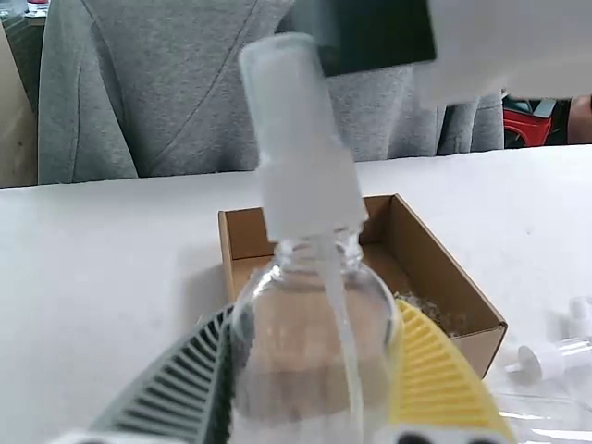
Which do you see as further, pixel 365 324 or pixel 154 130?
pixel 154 130

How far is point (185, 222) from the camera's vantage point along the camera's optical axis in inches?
17.09

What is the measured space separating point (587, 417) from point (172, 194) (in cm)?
42.3

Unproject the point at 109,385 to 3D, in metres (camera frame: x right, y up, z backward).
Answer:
(-0.127, -0.109, -0.282)

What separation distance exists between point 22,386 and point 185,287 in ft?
0.42

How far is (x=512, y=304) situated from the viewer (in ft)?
1.14

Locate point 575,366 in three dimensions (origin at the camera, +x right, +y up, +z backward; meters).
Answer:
(0.188, -0.097, -0.281)

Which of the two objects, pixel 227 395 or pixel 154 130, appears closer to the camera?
pixel 227 395

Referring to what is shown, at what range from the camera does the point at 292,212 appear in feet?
0.41

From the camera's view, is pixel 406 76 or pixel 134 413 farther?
pixel 406 76

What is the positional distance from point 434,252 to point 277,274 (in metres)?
0.23

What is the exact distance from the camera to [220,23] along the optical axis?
446 mm

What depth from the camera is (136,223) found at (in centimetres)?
43.5

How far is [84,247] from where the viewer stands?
0.40 metres

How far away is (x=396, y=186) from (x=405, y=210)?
0.14 metres

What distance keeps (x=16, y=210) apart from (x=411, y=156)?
478mm

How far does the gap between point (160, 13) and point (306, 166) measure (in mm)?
395

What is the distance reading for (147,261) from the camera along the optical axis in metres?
0.39

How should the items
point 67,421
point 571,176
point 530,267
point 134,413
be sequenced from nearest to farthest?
point 134,413, point 67,421, point 530,267, point 571,176

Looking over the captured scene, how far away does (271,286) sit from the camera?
0.13 m

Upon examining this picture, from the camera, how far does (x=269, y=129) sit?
124 mm

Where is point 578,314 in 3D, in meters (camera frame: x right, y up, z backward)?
(0.219, -0.071, -0.326)

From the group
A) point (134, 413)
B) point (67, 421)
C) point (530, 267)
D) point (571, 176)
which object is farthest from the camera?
point (571, 176)
